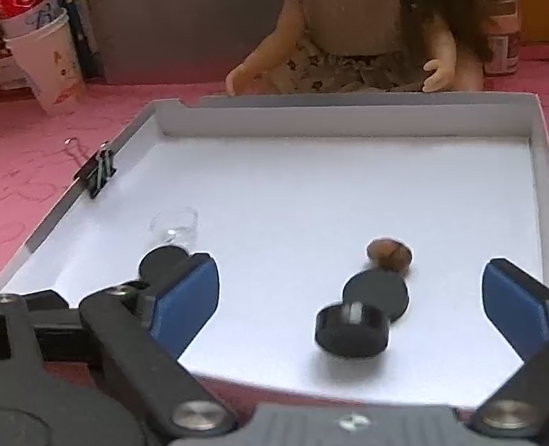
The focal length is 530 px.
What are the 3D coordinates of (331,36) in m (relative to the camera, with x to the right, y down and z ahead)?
(0.044, -0.149, 0.405)

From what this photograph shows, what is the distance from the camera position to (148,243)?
1.118 ft

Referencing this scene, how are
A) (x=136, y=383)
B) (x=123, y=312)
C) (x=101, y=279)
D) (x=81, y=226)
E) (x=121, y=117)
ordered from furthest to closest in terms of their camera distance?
1. (x=121, y=117)
2. (x=81, y=226)
3. (x=101, y=279)
4. (x=123, y=312)
5. (x=136, y=383)

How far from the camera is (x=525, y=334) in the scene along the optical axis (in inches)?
4.16

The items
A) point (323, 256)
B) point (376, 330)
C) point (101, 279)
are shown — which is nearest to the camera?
point (376, 330)

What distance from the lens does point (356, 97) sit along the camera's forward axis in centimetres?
36.2

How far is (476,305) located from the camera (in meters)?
0.25

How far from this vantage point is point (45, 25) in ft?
1.58

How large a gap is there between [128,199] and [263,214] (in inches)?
4.31

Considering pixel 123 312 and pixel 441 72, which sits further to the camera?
pixel 441 72

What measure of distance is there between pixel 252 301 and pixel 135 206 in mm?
134

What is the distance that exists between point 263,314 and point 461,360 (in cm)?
10.5

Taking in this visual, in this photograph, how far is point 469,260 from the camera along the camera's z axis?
27.2 centimetres

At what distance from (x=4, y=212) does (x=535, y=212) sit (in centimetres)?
40.5

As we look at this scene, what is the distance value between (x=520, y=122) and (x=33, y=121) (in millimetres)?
493

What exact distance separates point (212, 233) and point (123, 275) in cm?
6.3

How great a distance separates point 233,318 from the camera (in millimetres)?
282

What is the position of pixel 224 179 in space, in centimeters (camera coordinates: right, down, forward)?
(-3.6, -3.0, 37.5)

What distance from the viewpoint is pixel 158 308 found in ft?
0.35

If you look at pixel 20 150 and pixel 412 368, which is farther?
pixel 20 150

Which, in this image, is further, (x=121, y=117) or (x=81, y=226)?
(x=121, y=117)

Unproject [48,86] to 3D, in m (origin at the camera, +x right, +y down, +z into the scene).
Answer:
(-0.247, -0.136, 0.521)

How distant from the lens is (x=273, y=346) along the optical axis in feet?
0.86
